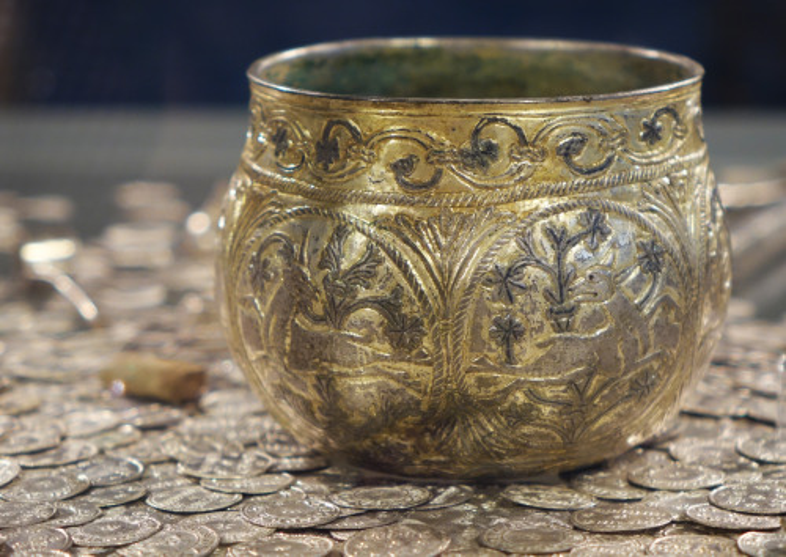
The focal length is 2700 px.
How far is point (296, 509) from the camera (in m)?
0.589
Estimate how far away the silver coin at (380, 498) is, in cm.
59.3
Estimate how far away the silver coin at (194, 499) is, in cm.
59.7
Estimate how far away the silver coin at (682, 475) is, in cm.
60.4
